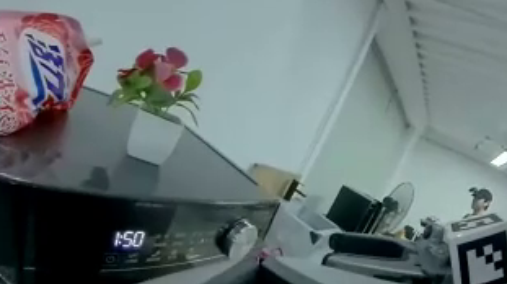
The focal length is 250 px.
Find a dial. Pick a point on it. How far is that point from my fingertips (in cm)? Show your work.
Where the fingertips would meet: pixel (271, 254), depth ≈ 11.0 cm
Dial: pixel (242, 237), depth ≈ 35.9 cm
Ahead = object depth − fingertip depth = 35.9 − 11.0 = 24.9 cm
Right of the fingertips ≈ -2.7 cm
Down from the fingertips ≈ 9.3 cm
Straight-line distance = √(ahead² + right² + down²) = √(24.9² + (-2.7)² + 9.3²) = 26.7 cm
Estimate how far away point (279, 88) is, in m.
1.516
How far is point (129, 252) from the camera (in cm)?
24.3
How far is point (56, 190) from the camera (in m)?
0.177
